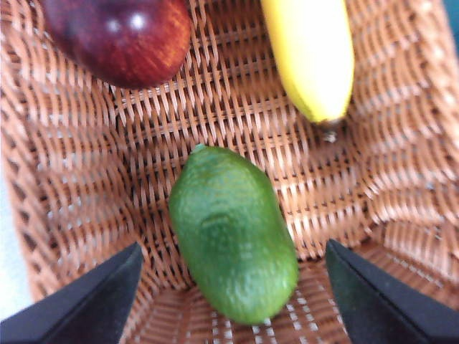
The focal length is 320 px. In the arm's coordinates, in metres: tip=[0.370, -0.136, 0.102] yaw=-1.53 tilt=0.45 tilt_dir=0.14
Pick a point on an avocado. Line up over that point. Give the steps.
Avocado: at (231, 233)
Going straight down, the gripper lands at: (238, 245)
Error right in the picture: about -0.004 m
Error up in the picture: about 0.005 m
Picture right, in the arm's axes = (cos(yaw), sin(yaw)) = (cos(-1.53), sin(-1.53)) = (0.041, -0.999)
Picture up, in the arm's axes = (-sin(yaw), cos(yaw)) = (0.999, 0.041)
Move = error right * picture right + error up * picture up = -0.004 * (0.041, -0.999) + 0.005 * (0.999, 0.041) = (0.005, 0.004) m
Target = tip + move = (0.370, -0.136) + (0.005, 0.004) = (0.375, -0.132) m
Distance to move = sqrt(0.005^2 + 0.004^2) = 0.006 m
Lined up already (within 0.02 m)? 0.006 < 0.02, so yes
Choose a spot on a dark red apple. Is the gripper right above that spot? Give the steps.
Dark red apple: at (118, 39)
Going straight down, the gripper lands at: (238, 245)
Error right in the picture: about -0.051 m
Error up in the picture: about 0.088 m
Picture right, in the arm's axes = (cos(yaw), sin(yaw)) = (cos(-1.53), sin(-1.53)) = (0.041, -0.999)
Picture up, in the arm's axes = (-sin(yaw), cos(yaw)) = (0.999, 0.041)
Move = error right * picture right + error up * picture up = -0.051 * (0.041, -0.999) + 0.088 * (0.999, 0.041) = (0.086, 0.055) m
Target = tip + move = (0.370, -0.136) + (0.086, 0.055) = (0.456, -0.081) m
Distance to move = sqrt(0.086^2 + 0.055^2) = 0.102 m
Lined up (within 0.02 m)? 0.102 >= 0.02, so no
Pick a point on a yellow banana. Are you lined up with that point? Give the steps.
Yellow banana: at (312, 54)
Going straight down, the gripper lands at: (238, 245)
Error right in the picture: about 0.034 m
Error up in the picture: about 0.088 m
Picture right, in the arm's axes = (cos(yaw), sin(yaw)) = (cos(-1.53), sin(-1.53)) = (0.041, -0.999)
Picture up, in the arm's axes = (-sin(yaw), cos(yaw)) = (0.999, 0.041)
Move = error right * picture right + error up * picture up = 0.034 * (0.041, -0.999) + 0.088 * (0.999, 0.041) = (0.089, -0.030) m
Target = tip + move = (0.370, -0.136) + (0.089, -0.030) = (0.459, -0.166) m
Distance to move = sqrt(0.089^2 + (-0.030)^2) = 0.094 m
Lined up (within 0.02 m)? 0.094 >= 0.02, so no
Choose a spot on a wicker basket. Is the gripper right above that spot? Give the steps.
Wicker basket: at (401, 180)
Going straight down, the gripper lands at: (238, 245)
Error right in the picture: about 0.080 m
Error up in the picture: about 0.029 m
Picture right, in the arm's axes = (cos(yaw), sin(yaw)) = (cos(-1.53), sin(-1.53)) = (0.041, -0.999)
Picture up, in the arm's axes = (-sin(yaw), cos(yaw)) = (0.999, 0.041)
Move = error right * picture right + error up * picture up = 0.080 * (0.041, -0.999) + 0.029 * (0.999, 0.041) = (0.032, -0.079) m
Target = tip + move = (0.370, -0.136) + (0.032, -0.079) = (0.402, -0.215) m
Distance to move = sqrt(0.032^2 + (-0.079)^2) = 0.085 m
Lined up (within 0.02 m)? 0.085 >= 0.02, so no
